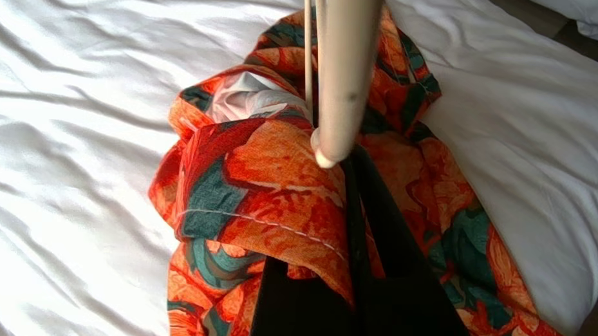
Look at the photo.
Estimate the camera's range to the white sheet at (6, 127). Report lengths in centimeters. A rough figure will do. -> 39 centimeters
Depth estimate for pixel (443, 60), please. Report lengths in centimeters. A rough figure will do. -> 46 centimeters
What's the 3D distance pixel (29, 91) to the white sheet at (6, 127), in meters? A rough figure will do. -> 0.04 meters
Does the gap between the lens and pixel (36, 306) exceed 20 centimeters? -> yes
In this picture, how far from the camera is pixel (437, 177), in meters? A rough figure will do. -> 0.39 meters
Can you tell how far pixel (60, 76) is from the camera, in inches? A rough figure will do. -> 16 inches
